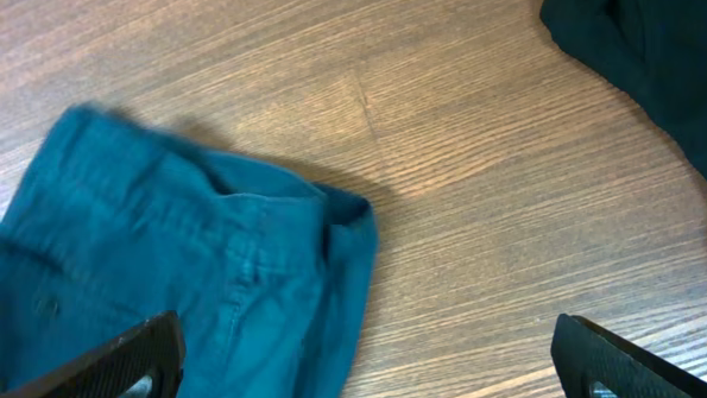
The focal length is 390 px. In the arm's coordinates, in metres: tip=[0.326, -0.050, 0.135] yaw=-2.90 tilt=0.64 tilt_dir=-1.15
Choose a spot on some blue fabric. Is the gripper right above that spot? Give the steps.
Blue fabric: pixel (157, 225)
Going straight down, the gripper lands at: (408, 293)
Offset right in the image ≈ -0.174 m
Offset up in the image ≈ 0.043 m
Image right, in the arm's axes = (cos(yaw), sin(yaw)) = (cos(-2.90), sin(-2.90)) = (-0.971, -0.239)
Image up, in the arm's axes = (-sin(yaw), cos(yaw)) = (0.239, -0.971)
Move = offset right * image right + offset up * image up = -0.174 * (-0.971, -0.239) + 0.043 * (0.239, -0.971) = (0.179, 0.000) m
Goal = tip + move = (0.326, -0.050) + (0.179, 0.000) = (0.505, -0.050) m
Length of the move = sqrt(0.179^2 + 0.000^2) = 0.179 m
Lined up (within 0.02 m)? 0.179 >= 0.02, so no
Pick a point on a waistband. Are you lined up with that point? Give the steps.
Waistband: pixel (228, 201)
Going straight down, the gripper lands at: (408, 293)
Offset right in the image ≈ -0.119 m
Offset up in the image ≈ 0.058 m
Image right, in the arm's axes = (cos(yaw), sin(yaw)) = (cos(-2.90), sin(-2.90)) = (-0.971, -0.239)
Image up, in the arm's axes = (-sin(yaw), cos(yaw)) = (0.239, -0.971)
Move = offset right * image right + offset up * image up = -0.119 * (-0.971, -0.239) + 0.058 * (0.239, -0.971) = (0.129, -0.028) m
Goal = tip + move = (0.326, -0.050) + (0.129, -0.028) = (0.455, -0.078) m
Length of the move = sqrt(0.129^2 + (-0.028)^2) = 0.132 m
Lined up (within 0.02 m)? 0.132 >= 0.02, so no
